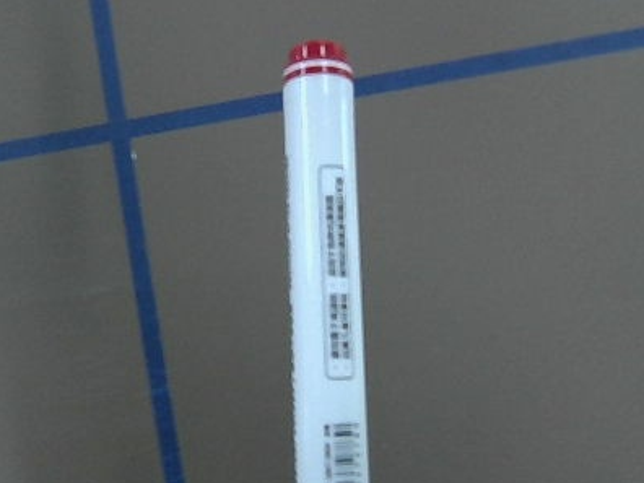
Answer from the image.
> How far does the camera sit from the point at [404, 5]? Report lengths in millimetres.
Its depth is about 389 mm.
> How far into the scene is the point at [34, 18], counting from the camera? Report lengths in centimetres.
Close to 39.6 cm.
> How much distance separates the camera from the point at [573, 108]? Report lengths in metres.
Approximately 0.381 m.
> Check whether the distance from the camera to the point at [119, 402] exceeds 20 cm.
Yes
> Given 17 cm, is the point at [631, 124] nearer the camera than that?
No
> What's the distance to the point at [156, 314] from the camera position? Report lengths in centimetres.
38.3 cm.
